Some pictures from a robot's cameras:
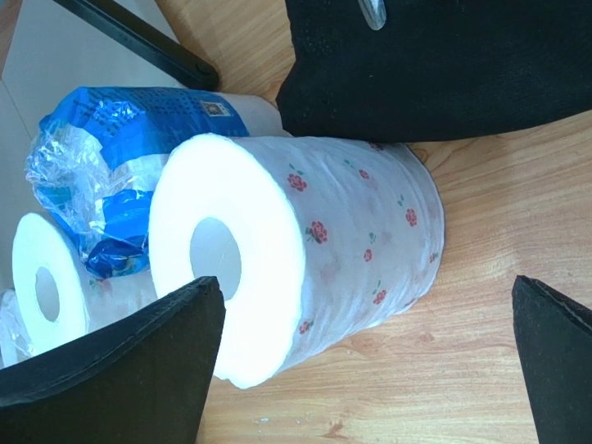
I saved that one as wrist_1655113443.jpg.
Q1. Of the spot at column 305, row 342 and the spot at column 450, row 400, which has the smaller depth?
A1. spot at column 305, row 342

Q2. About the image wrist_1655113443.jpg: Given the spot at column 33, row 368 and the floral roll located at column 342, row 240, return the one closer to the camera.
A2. spot at column 33, row 368

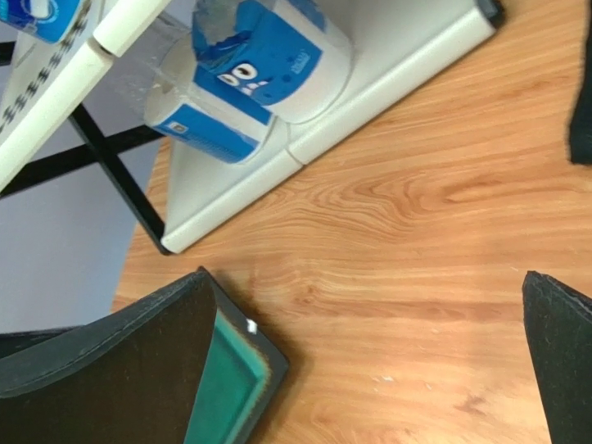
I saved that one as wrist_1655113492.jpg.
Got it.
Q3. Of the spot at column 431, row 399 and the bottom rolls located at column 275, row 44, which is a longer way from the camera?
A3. bottom rolls located at column 275, row 44

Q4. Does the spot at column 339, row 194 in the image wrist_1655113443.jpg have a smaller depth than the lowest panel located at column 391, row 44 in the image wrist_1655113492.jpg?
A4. Yes.

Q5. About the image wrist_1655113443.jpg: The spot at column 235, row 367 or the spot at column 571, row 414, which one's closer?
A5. spot at column 571, row 414

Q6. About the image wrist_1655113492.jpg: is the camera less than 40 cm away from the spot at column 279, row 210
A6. No.

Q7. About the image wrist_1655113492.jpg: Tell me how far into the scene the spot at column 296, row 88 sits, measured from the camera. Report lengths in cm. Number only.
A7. 50.2

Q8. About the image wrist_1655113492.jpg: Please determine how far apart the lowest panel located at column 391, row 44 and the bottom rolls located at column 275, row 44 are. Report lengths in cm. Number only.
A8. 10.8

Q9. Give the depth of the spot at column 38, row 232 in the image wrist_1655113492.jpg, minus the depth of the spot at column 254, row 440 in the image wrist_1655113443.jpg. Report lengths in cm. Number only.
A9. 43.1

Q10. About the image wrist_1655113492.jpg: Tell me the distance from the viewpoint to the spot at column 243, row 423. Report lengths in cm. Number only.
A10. 47.9

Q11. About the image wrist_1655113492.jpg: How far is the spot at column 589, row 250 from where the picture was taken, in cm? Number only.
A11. 31.2

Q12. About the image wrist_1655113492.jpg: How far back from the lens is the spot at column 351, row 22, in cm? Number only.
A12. 55.1

